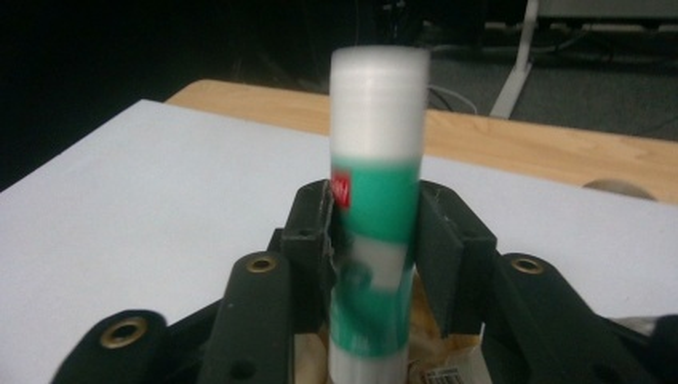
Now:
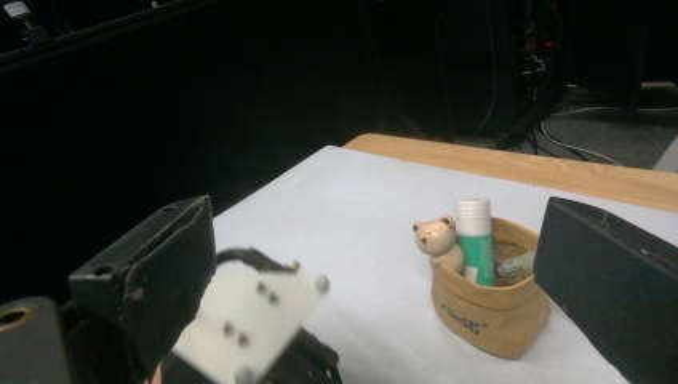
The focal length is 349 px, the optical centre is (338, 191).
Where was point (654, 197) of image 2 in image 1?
[542, 159]
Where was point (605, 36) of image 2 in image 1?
out of view
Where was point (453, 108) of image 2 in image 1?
[316, 45]
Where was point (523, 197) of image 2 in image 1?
hidden
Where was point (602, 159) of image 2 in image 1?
[455, 97]
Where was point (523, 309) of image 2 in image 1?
out of view
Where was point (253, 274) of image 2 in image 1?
out of view
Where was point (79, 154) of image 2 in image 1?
out of view
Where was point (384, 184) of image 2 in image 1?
[218, 160]
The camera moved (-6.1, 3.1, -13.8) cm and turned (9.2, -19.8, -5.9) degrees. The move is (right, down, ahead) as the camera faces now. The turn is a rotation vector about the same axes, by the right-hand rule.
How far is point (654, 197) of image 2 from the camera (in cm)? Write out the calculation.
In image 1: (542, 159)
Lens distortion: small
Without the rotation = (542, 159) rotated by (-9.2, 19.8, 5.9) degrees = (757, 251)
Parallax in x = 757 - 654 = 103 px
Pixels from centre = 757 - 338 = 419 px
Depth = (focal length * move right - pixels from centre * move ahead) / parallax = (349 * (-6.1) - 419 * (-13.8)) / 103 = (-2128.9 - (-5782.2)) / 103 = 3653.3 / 103 = 35.5 cm
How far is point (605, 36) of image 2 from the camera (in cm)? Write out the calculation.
In image 1: out of view, so can't triangulate
Depth by eye ~ 144.7 cm
